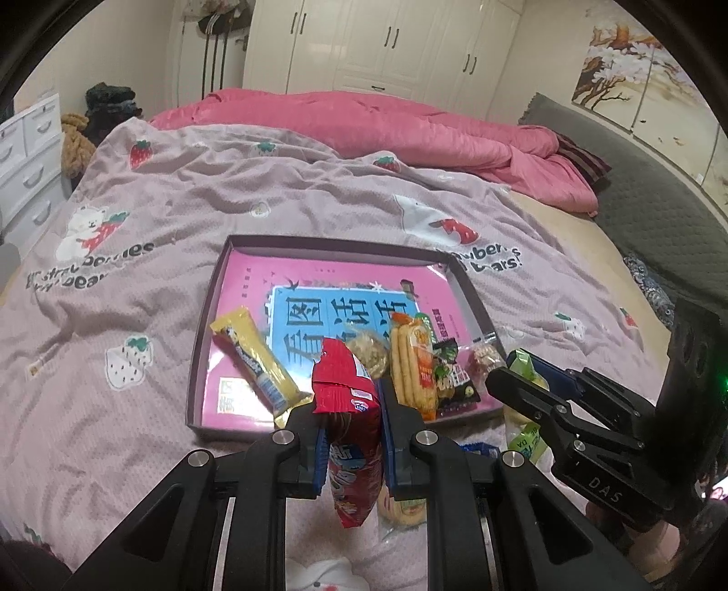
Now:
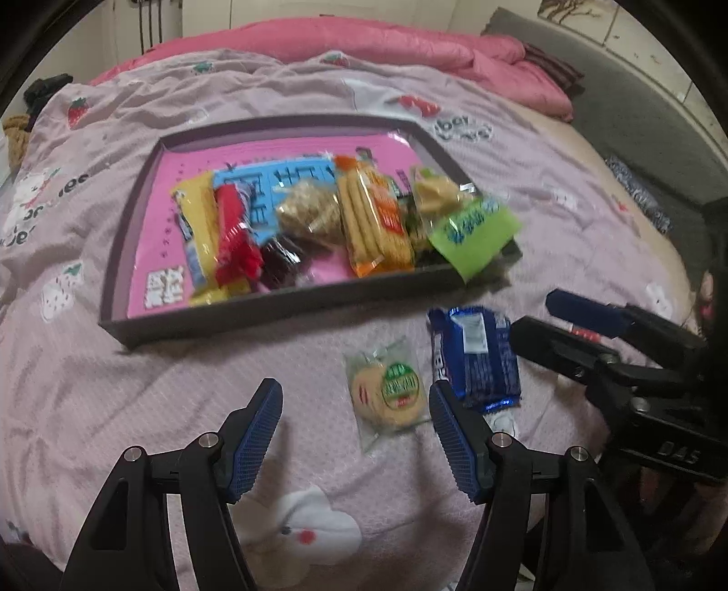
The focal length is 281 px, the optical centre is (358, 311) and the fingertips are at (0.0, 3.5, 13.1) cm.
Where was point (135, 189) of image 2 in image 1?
[209, 292]
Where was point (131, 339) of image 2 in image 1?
[207, 435]
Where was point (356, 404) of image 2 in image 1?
[380, 508]
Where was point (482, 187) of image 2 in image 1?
[502, 325]
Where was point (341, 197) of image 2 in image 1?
[392, 348]
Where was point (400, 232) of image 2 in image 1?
[431, 385]
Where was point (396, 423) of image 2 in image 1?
[406, 523]
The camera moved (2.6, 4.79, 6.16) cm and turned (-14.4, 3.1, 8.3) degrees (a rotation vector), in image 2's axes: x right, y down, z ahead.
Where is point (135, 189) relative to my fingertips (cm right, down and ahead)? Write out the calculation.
Same point in image 1: (209, 292)
Lens distortion: too large to triangulate
Depth: about 16.4 cm
Right of the camera: about -18.8 cm
Down from the camera: about -10.3 cm
Offset = (right, down, depth) - fingertips = (-18.8, -10.3, 16.4) - (0.0, 3.5, 13.1) = (-18.8, -13.8, 3.3) cm
Would closing now pinch that exact spot? no
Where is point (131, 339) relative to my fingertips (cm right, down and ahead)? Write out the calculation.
Same point in image 1: (207, 435)
Lens distortion: too large to triangulate
Depth: about 12.8 cm
Right of the camera: about -13.7 cm
Down from the camera: about 1.7 cm
Offset = (right, down, depth) - fingertips = (-13.7, 1.7, 12.8) - (0.0, 3.5, 13.1) = (-13.7, -1.8, -0.3) cm
Would closing now pinch that exact spot? no
